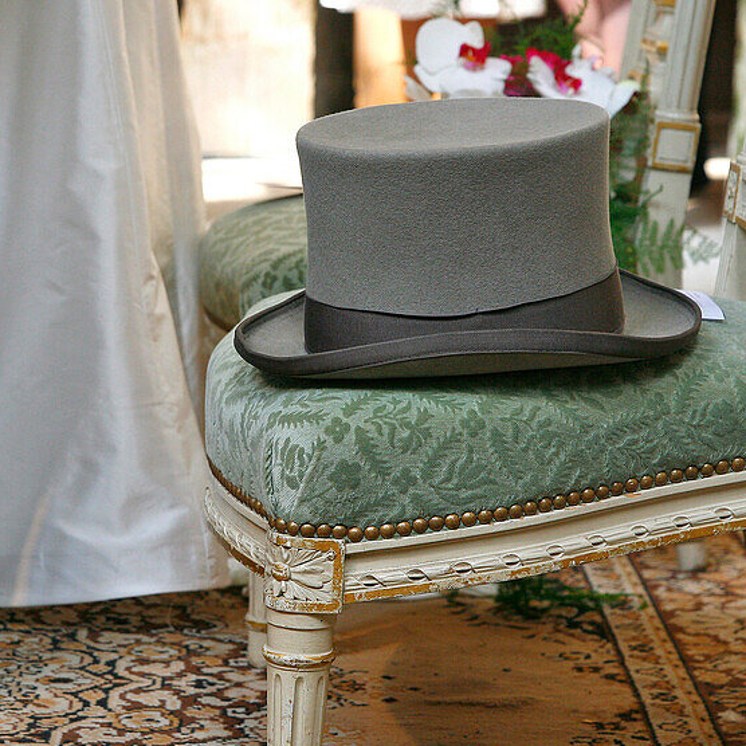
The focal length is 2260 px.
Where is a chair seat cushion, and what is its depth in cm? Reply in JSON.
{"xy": [506, 430], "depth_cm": 144.1}
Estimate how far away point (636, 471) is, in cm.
147.1
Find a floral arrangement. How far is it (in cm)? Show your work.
Location: (570, 81)
Edges: (440, 15), (703, 246)
Size in pixels = sqrt((703 - 440)^2 + (246 - 15)^2) = 350 px
Physical size ≈ 30.4 cm
Distance = focal length * physical size / size in pixels = 2260 * 30.4 / 350 = 196.3 cm
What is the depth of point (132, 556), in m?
1.883
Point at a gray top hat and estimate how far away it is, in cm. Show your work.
Location: (460, 248)
Edges: (235, 333), (691, 302)
Size in pixels = sqrt((691 - 235)^2 + (333 - 302)^2) = 457 px
Physical size ≈ 29.6 cm
Distance = focal length * physical size / size in pixels = 2260 * 29.6 / 457 = 146.4 cm
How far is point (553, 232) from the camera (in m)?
1.459
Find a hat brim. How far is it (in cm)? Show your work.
Location: (474, 346)
Edges: (239, 350), (701, 324)
Size in pixels = sqrt((701 - 239)^2 + (350 - 324)^2) = 463 px
Physical size ≈ 29.6 cm
Distance = focal length * physical size / size in pixels = 2260 * 29.6 / 463 = 144.5 cm
